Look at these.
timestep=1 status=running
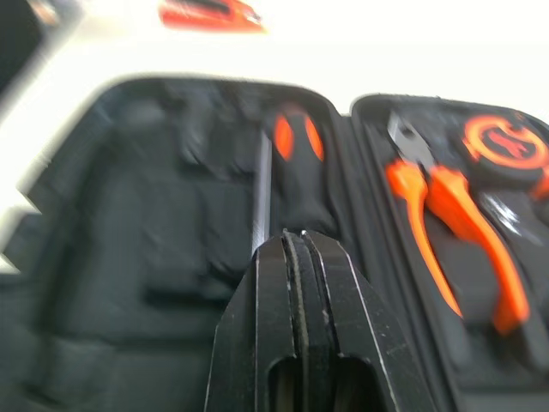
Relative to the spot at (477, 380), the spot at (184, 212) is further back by thirty-one millimetres.
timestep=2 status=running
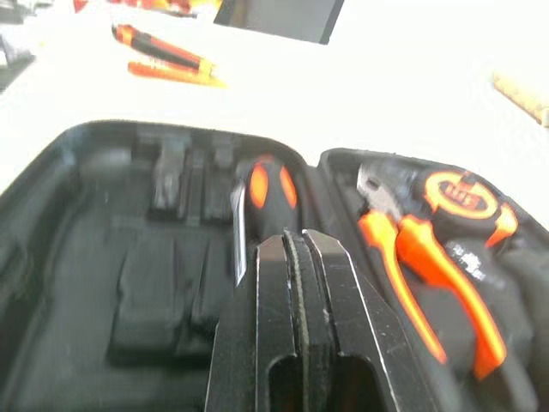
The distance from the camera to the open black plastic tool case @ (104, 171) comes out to one hundred ninety-five millimetres.
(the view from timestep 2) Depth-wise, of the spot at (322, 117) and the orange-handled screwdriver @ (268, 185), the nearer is the orange-handled screwdriver @ (268, 185).
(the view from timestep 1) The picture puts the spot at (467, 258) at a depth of one hundred fifty-two millimetres.
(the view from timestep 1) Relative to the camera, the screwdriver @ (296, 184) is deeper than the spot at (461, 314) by thirty millimetres.
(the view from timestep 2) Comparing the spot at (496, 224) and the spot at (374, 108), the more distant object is the spot at (374, 108).
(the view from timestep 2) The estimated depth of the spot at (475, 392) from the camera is one hundred thirty-seven millimetres.
